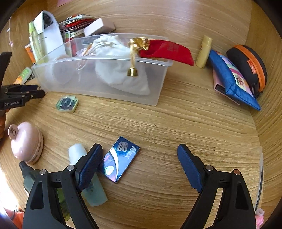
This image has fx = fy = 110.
Camera distance of the white drawstring pouch located at (121, 70)? [meters] Reply in plain English.
Answer: 0.120 metres or so.
I need the depth offset of pixel (74, 89) relative to pixel (177, 162), please. [meters] Reply in plain English.
Answer: It's 0.050 metres farther away.
Which object lies further away from the lens, the pale tube located at (96, 193) or pixel (215, 56)? Reply in plain English.
Answer: Pixel (215, 56) is more distant.
whats closer to the camera the small square tile located at (67, 103) or the red pouch located at (167, 52)
Reply in plain English.
Answer: Going with the red pouch.
